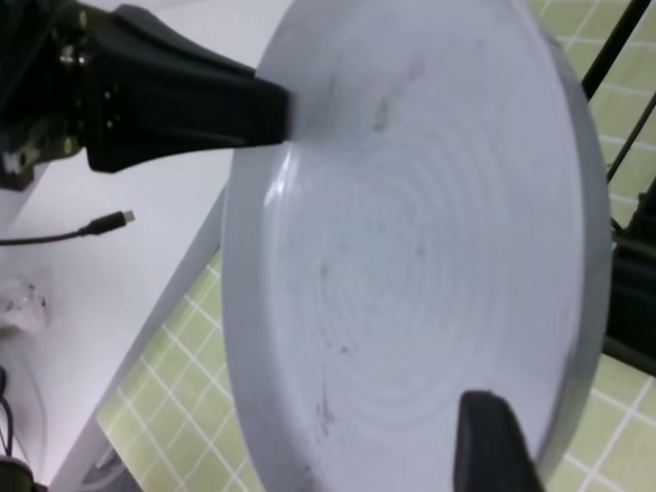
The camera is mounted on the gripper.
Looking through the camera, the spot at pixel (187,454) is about 61cm away.
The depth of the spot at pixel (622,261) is 42cm.
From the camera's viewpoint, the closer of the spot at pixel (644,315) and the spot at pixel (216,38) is the spot at pixel (644,315).
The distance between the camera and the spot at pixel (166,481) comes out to 61cm.
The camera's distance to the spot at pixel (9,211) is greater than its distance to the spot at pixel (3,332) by 24cm.
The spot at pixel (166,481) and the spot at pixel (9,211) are 78cm apart.
